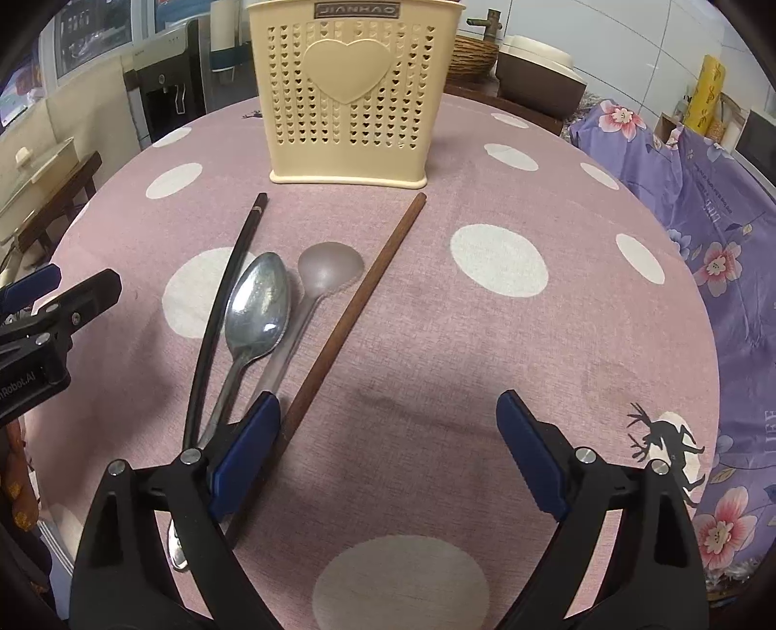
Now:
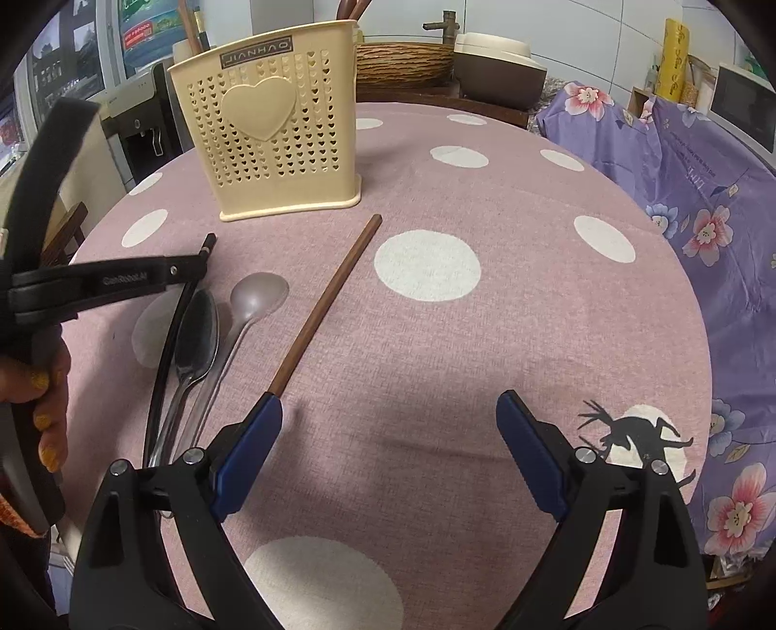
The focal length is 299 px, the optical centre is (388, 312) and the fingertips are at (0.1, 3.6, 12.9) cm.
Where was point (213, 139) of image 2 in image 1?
[284, 92]
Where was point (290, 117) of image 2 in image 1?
[378, 85]
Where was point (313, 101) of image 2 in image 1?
[406, 74]
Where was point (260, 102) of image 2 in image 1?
[349, 62]
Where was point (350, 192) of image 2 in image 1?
[419, 174]
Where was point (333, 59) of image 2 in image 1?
[438, 38]
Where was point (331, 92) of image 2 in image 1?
[427, 69]
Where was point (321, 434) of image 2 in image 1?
[416, 424]
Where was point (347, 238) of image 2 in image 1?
[420, 220]
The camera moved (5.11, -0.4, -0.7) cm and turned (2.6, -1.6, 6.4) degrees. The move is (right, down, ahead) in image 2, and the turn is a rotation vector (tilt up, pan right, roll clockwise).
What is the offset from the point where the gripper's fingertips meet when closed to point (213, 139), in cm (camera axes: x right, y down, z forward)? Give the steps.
Same point in image 1: (284, 92)
Lens distortion: too large to triangulate
Depth ≈ 17.3 cm
Right of the camera ≈ -13.6 cm
Down from the camera ≈ -13.4 cm
From the fingertips = (right, down, depth) − fingertips = (-13.6, -13.4, 17.3) − (0.1, 3.6, 12.9) = (-13.7, -17.0, 4.4) cm
Would closing now pinch that exact spot? no
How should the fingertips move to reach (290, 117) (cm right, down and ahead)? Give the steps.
Same point in image 1: (378, 85)
Lens distortion: too large to triangulate
Depth ≈ 17.1 cm
Right of the camera ≈ -7.0 cm
Down from the camera ≈ -13.9 cm
From the fingertips = (right, down, depth) − fingertips = (-7.0, -13.9, 17.1) − (0.1, 3.6, 12.9) = (-7.1, -17.5, 4.2) cm
Would closing now pinch that exact spot? no
